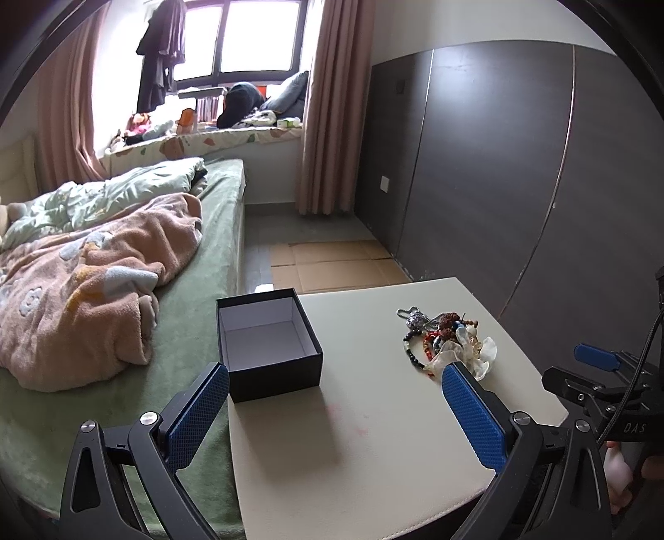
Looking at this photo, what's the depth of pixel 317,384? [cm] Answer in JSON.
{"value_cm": 28.2}
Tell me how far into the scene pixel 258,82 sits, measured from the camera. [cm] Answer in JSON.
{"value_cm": 182.4}
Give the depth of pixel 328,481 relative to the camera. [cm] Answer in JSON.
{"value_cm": 19.2}
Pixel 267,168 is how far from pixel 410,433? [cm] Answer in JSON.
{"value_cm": 174.3}
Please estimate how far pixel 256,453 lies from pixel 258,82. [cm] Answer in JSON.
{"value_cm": 280.0}
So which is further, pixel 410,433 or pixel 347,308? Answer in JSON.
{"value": "pixel 347,308"}
